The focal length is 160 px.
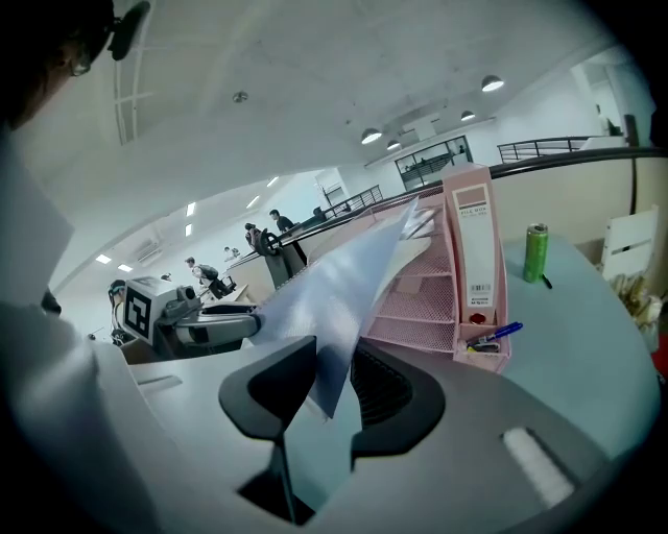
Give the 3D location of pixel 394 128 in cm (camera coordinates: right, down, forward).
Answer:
(212.4, -479.6, 453.6)

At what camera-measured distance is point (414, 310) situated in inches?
8.83

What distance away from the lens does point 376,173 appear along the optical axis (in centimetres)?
592.4

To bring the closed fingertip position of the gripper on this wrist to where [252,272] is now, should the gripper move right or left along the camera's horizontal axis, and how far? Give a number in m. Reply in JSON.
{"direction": "left", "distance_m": 0.879}

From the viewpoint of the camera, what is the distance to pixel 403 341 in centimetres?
26.8

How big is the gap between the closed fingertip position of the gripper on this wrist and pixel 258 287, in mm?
1765

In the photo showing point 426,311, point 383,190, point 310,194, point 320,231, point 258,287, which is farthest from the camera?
point 383,190

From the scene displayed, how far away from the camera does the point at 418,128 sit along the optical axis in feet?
13.84

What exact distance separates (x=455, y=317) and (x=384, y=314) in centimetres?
11.1

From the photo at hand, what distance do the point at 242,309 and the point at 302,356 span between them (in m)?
0.18

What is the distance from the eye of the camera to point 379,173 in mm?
5951

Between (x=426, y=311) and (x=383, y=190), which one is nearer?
(x=426, y=311)

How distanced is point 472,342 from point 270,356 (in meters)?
0.34

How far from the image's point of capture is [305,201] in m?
5.02

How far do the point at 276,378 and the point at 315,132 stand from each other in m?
4.40

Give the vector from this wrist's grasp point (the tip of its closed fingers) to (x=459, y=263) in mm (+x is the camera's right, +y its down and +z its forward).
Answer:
(187, -49, 87)

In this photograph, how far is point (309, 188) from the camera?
16.532 ft

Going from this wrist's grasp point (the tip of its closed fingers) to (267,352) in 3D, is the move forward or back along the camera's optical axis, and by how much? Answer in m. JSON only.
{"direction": "back", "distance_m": 0.030}

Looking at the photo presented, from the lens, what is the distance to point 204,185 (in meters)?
1.87

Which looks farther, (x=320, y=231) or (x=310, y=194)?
(x=310, y=194)

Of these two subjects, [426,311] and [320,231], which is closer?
[426,311]

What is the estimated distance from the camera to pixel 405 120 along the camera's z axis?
13.639 feet

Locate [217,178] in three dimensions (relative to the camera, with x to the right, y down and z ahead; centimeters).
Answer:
(-190.7, -131.9, 201.9)

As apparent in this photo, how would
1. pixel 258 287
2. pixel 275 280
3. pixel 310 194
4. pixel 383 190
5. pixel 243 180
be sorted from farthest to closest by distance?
pixel 383 190 → pixel 310 194 → pixel 243 180 → pixel 258 287 → pixel 275 280

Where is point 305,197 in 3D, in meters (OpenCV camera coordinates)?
(-1.022, -2.115, 5.035)

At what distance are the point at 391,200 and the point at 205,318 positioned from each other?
0.68 metres

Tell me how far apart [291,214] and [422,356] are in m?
5.43
